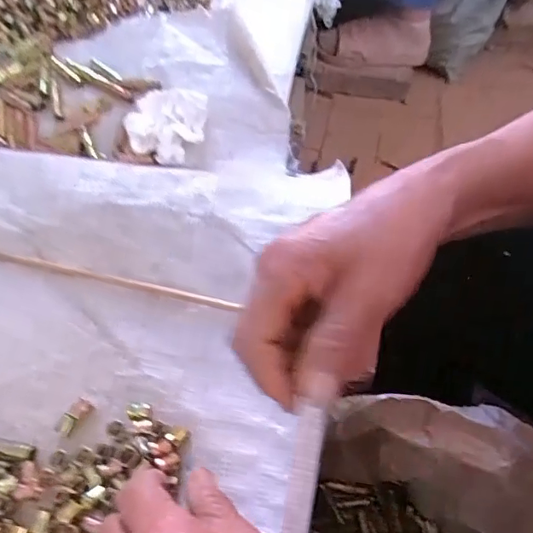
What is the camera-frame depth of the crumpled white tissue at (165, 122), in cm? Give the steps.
Opposite edges: (122, 124), (205, 124)
Real span across the line of sight ≈ 6.9 cm
Apparent span = 205 - 122 = 83 px
Focal length ≈ 510 px
Depth = focal length * real span / apparent span = 510 * 6.9 / 83 = 42.4 cm
